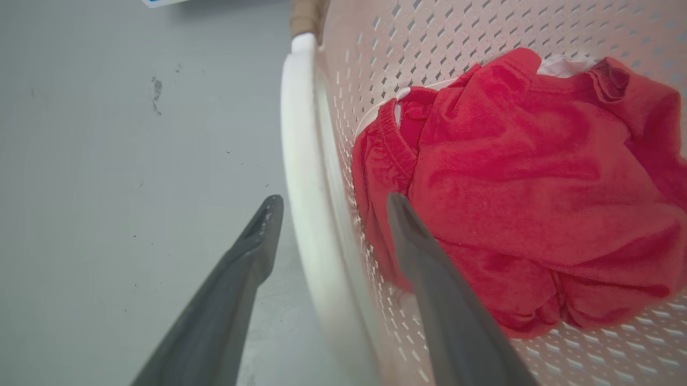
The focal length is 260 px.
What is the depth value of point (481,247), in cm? 17.7 cm.
